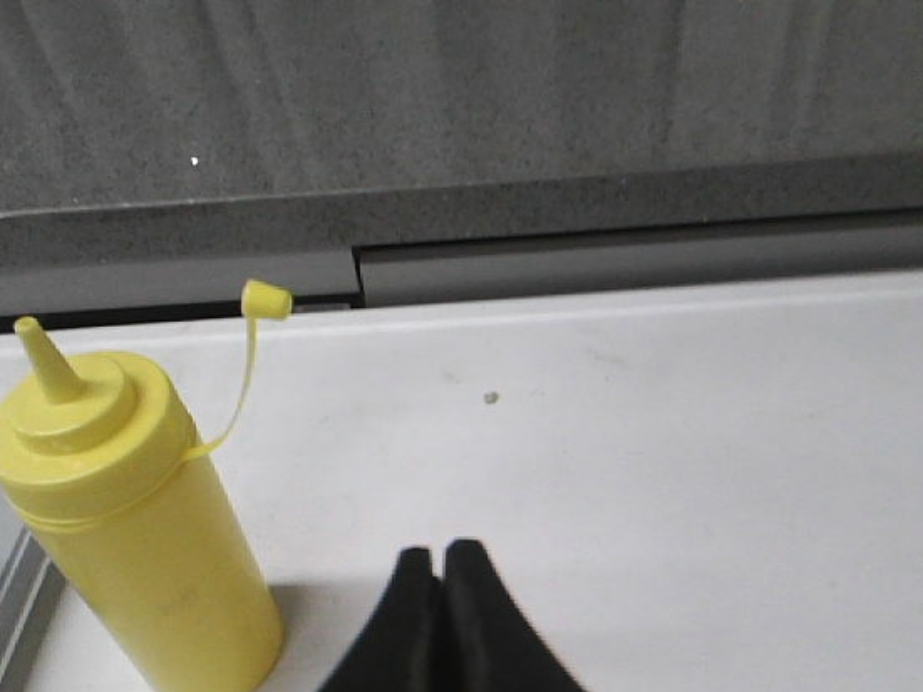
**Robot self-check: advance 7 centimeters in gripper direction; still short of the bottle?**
yes

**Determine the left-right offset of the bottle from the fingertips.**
left by 10.7 centimeters

